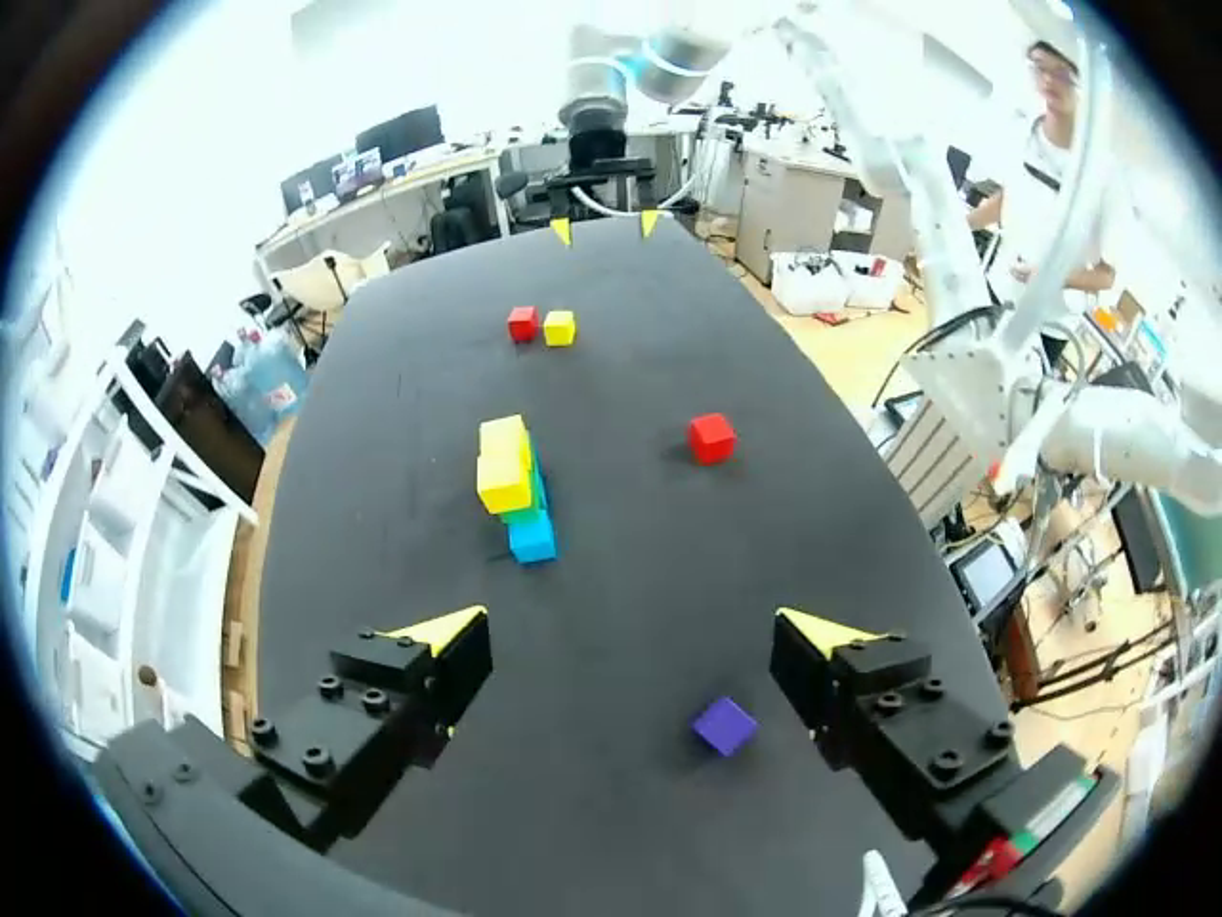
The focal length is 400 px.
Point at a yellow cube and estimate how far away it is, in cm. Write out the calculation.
Position in the image: (503, 478)
Edges: (505, 451), (505, 511)
Span in pixels = 511 − 451 = 60 px
Actual span ≈ 4.0 cm
Distance from the camera = focal length × actual span / span in pixels = 400 × 4.0 / 60 = 26.7 cm
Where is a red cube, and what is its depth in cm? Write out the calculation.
Position in the image: (711, 434)
Edges: (713, 415), (713, 463)
Span in pixels = 463 − 415 = 48 px
Actual span ≈ 4.3 cm
Distance from the camera = focal length × actual span / span in pixels = 400 × 4.3 / 48 = 35.8 cm
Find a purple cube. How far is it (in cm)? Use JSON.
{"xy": [722, 725], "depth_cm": 21.2}
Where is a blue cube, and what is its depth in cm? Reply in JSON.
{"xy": [531, 535], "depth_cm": 29.1}
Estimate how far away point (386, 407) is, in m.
0.423
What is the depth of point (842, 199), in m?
1.761
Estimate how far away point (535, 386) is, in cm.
43.0
